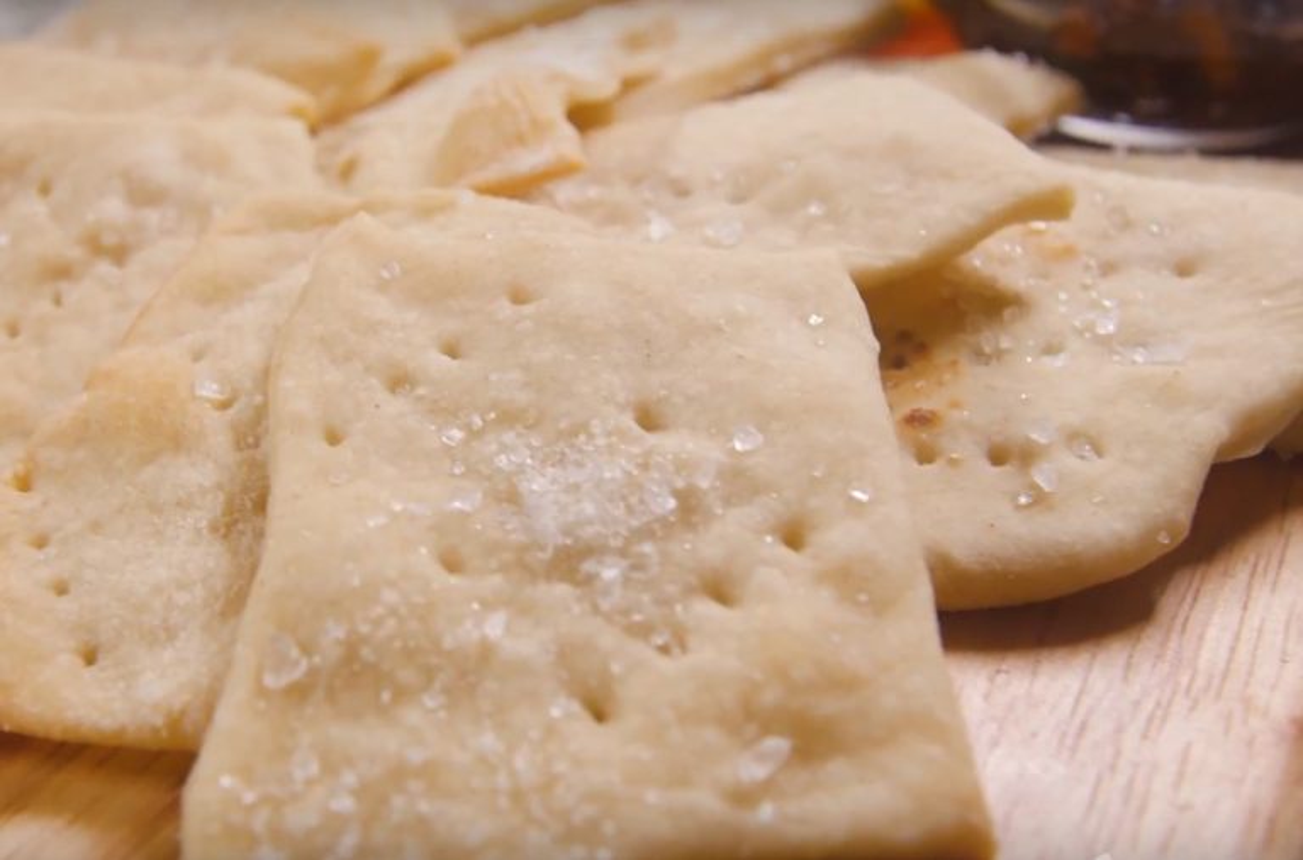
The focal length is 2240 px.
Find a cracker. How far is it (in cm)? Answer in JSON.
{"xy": [818, 175], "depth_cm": 21.0}
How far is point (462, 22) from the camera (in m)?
0.27
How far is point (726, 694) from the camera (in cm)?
16.5
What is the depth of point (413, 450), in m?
0.18
